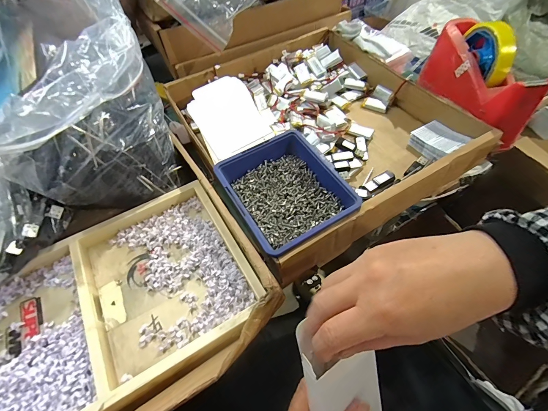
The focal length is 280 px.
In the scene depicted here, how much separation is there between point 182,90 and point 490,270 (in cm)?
48.2

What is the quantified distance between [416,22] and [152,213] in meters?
1.252

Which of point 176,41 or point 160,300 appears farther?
point 176,41

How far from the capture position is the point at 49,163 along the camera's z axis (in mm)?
284

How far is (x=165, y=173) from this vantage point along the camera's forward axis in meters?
0.367

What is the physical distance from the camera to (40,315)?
0.989ft

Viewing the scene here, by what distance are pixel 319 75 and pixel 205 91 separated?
20.0 centimetres

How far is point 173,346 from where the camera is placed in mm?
277

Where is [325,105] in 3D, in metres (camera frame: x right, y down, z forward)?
(0.088, -0.169, 0.477)

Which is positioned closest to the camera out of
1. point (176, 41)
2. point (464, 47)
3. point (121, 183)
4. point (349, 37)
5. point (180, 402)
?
point (180, 402)

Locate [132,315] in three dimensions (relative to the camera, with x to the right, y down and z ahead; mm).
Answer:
(-149, 116, 297)

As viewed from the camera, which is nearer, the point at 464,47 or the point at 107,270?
the point at 107,270

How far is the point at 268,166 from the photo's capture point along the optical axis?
1.200 ft

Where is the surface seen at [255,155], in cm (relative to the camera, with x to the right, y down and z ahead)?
(-2.3, -6.3, 35.8)

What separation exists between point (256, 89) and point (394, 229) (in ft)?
1.753

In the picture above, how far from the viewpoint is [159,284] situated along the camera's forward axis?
0.312 meters

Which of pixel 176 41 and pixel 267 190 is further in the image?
pixel 176 41

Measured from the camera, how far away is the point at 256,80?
507mm

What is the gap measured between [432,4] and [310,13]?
81.7 cm

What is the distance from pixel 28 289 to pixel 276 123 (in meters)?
0.378

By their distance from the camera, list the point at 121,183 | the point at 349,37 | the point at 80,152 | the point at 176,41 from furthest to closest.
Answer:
the point at 349,37
the point at 176,41
the point at 121,183
the point at 80,152

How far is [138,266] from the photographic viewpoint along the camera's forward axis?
329 mm

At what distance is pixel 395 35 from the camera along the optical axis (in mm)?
1124
